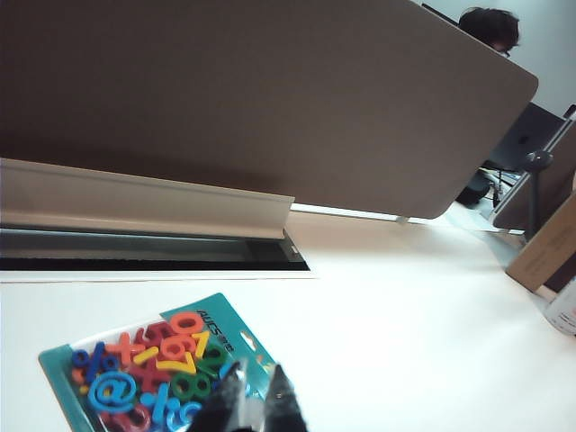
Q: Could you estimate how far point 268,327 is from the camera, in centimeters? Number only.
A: 44.1
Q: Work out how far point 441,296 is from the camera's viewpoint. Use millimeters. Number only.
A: 659
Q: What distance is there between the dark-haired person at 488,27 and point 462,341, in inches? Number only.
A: 58.0
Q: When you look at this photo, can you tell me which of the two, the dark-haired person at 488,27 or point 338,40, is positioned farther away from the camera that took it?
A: dark-haired person at 488,27
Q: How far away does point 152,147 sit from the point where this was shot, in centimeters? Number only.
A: 48.4
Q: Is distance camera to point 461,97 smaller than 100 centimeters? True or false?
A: True
